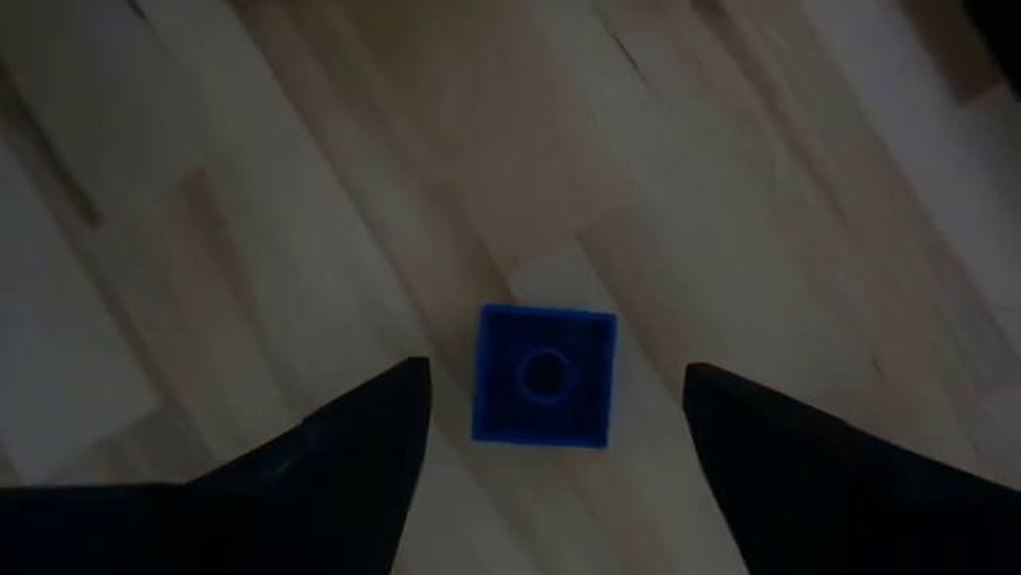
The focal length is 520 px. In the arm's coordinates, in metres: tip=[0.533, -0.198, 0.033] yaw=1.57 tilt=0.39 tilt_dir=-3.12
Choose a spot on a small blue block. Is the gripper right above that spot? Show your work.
Small blue block: at (544, 376)
Going straight down, the gripper lands at: (560, 372)
Error right in the image: about -0.004 m
Error up in the image: about -0.001 m
Image right, in the arm's axes = (cos(yaw), sin(yaw)) = (cos(1.57), sin(1.57)) = (0.001, 1.000)
Image up, in the arm's axes = (-sin(yaw), cos(yaw)) = (-1.000, 0.001)
Move = error right * image right + error up * image up = -0.004 * (0.001, 1.000) + (-0.001) * (-1.000, 0.001) = (0.001, -0.004) m
New position = tip + move = (0.533, -0.198) + (0.001, -0.004) = (0.534, -0.202) m
Length of the move = sqrt(0.001^2 + (-0.004)^2) = 0.004 m
Lined up (within 0.02 m)? 0.004 < 0.02, so yes
